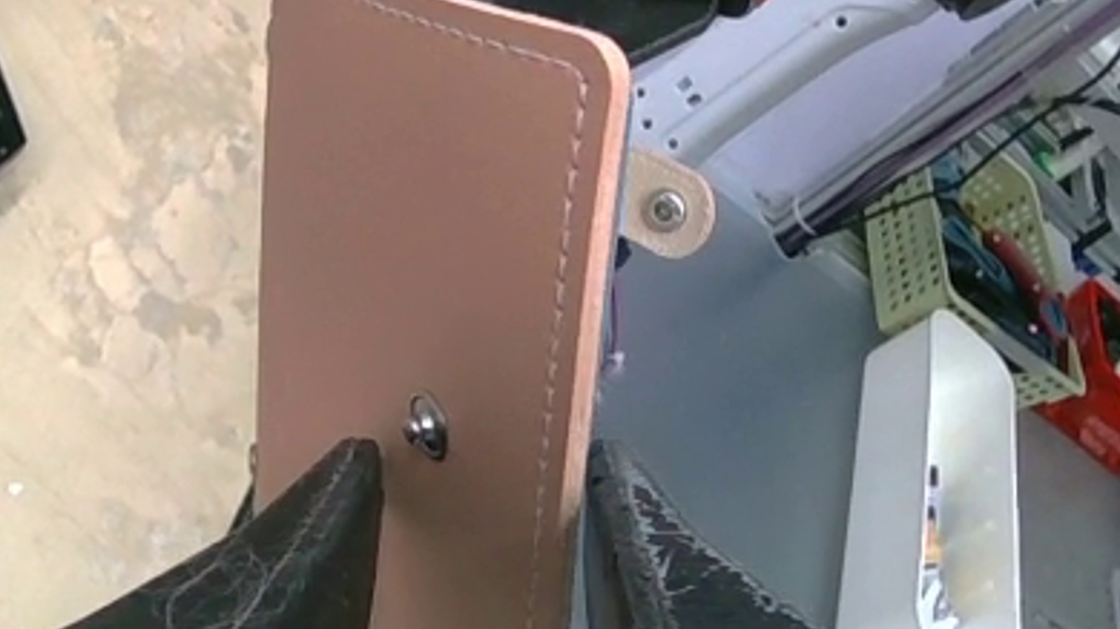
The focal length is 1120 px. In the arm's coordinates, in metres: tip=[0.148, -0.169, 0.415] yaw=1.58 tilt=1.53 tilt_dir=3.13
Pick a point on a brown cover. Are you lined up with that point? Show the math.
Brown cover: at (440, 124)
Where the gripper would land if it went straight down: (486, 464)
Offset right in the image: about -0.024 m
Offset up in the image: about 0.027 m
Image right, in the arm's axes = (cos(yaw), sin(yaw)) = (cos(1.58), sin(1.58)) = (-0.009, 1.000)
Image up, in the arm's axes = (-sin(yaw), cos(yaw)) = (-1.000, -0.009)
Move = offset right * image right + offset up * image up = -0.024 * (-0.009, 1.000) + 0.027 * (-1.000, -0.009) = (-0.027, -0.024) m
Target = tip + move = (0.148, -0.169) + (-0.027, -0.024) = (0.121, -0.193) m
Length of the move = sqrt((-0.027)^2 + (-0.024)^2) = 0.036 m
Lined up (within 0.02 m)? 0.036 >= 0.02, so no
